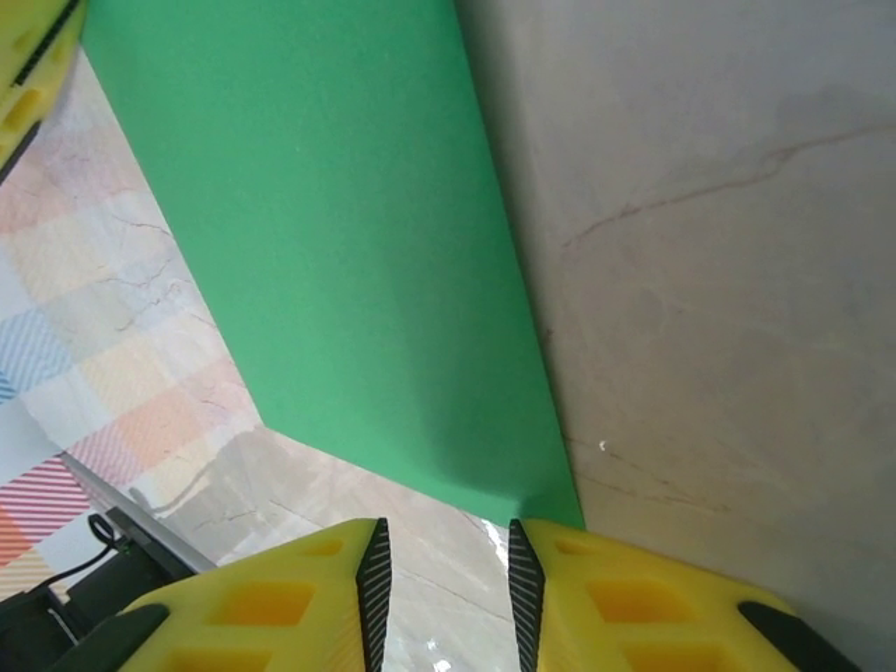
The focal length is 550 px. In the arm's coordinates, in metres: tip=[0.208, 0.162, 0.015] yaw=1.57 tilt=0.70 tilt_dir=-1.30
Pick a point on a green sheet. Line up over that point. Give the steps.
Green sheet: at (305, 133)
Where the gripper would land: (478, 513)
Gap right in the picture: about -0.030 m
Gap up in the picture: about 0.062 m
Picture right, in the arm's axes = (cos(yaw), sin(yaw)) = (cos(1.57), sin(1.57)) = (0.001, 1.000)
Picture up, in the arm's axes = (-sin(yaw), cos(yaw)) = (-1.000, 0.001)
Move = gap right * picture right + gap up * picture up = -0.030 * (0.001, 1.000) + 0.062 * (-1.000, 0.001) = (-0.062, -0.030) m
New position = tip + move = (0.208, 0.162) + (-0.062, -0.030) = (0.146, 0.132) m
Length of the move = sqrt((-0.062)^2 + (-0.030)^2) = 0.069 m
Lined up before moving (within 0.02 m)? 0.069 >= 0.02, so no
